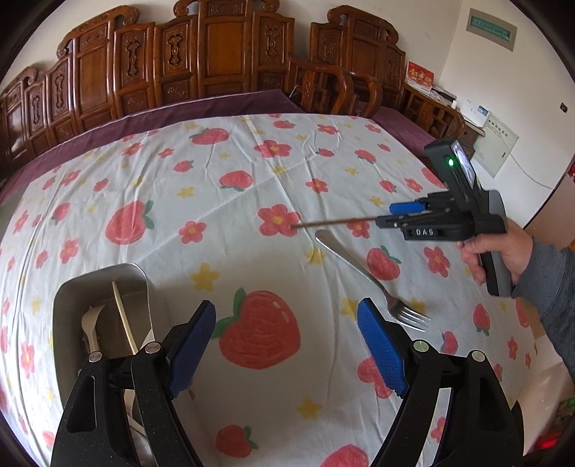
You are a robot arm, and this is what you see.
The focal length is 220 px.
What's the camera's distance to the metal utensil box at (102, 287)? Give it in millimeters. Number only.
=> 164
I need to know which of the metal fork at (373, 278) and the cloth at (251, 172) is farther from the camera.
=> cloth
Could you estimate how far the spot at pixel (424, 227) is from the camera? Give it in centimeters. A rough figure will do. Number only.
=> 21
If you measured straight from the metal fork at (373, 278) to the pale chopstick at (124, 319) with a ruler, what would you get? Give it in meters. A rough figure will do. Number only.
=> 0.27
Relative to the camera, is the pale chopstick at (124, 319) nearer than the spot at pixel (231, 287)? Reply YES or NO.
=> YES
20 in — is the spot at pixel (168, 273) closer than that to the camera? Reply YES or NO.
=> YES
